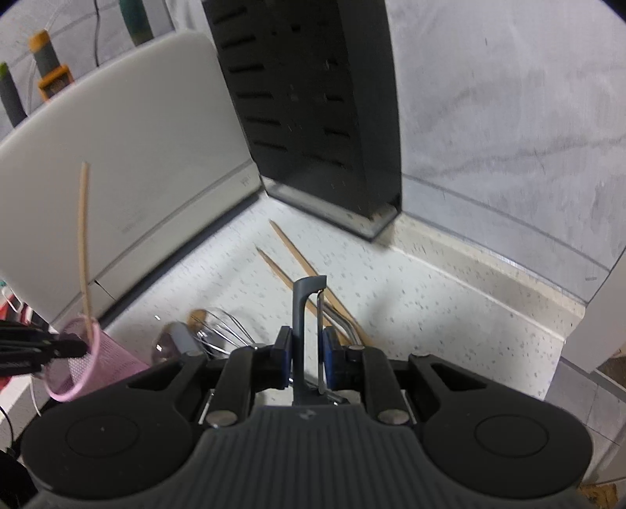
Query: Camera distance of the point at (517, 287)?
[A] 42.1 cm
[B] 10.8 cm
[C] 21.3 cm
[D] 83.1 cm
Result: C
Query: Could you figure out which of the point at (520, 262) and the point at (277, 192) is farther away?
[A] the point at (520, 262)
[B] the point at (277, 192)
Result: B
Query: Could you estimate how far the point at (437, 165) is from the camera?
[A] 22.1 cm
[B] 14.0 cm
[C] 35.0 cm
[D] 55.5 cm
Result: A
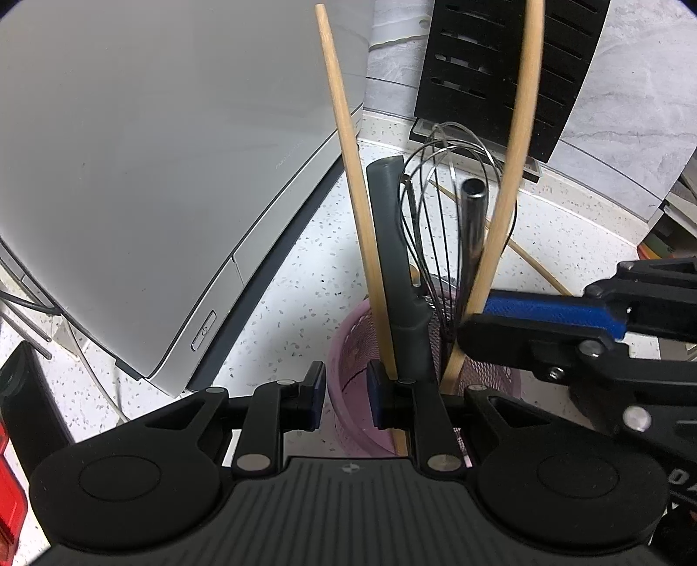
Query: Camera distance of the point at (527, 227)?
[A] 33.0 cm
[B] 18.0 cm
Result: A
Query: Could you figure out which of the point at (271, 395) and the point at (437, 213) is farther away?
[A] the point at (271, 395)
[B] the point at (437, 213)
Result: B
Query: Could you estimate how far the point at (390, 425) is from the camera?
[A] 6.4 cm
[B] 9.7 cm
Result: B
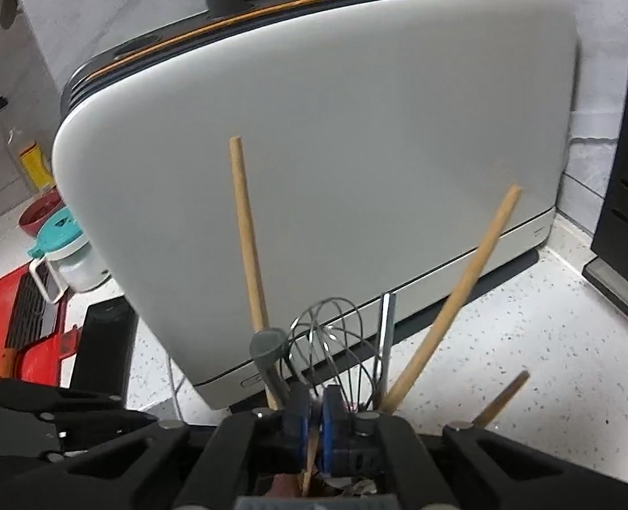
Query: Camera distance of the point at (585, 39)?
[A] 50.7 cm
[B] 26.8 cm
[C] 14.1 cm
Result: B
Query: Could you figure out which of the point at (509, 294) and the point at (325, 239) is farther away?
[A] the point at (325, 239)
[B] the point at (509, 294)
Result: B
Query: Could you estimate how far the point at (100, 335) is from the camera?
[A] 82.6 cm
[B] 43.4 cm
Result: B
